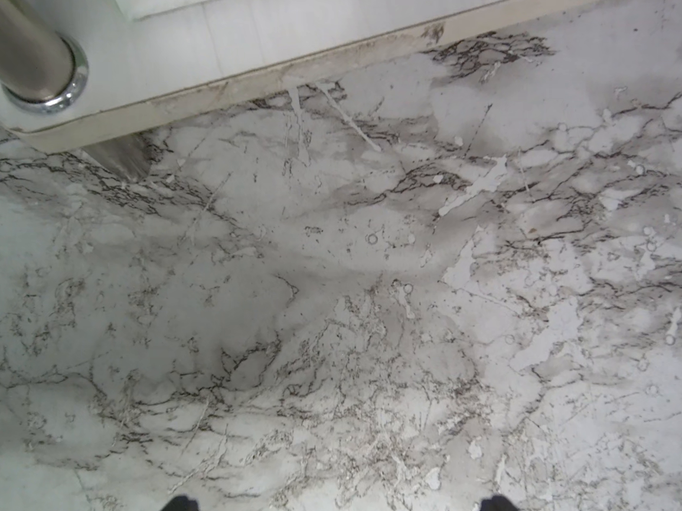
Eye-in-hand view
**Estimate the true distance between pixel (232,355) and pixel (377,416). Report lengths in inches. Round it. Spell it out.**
Three inches

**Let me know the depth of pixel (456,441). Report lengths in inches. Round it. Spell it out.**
Eight inches

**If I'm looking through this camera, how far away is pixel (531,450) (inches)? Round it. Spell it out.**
Eight inches

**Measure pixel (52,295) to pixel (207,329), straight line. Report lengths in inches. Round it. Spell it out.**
Three inches

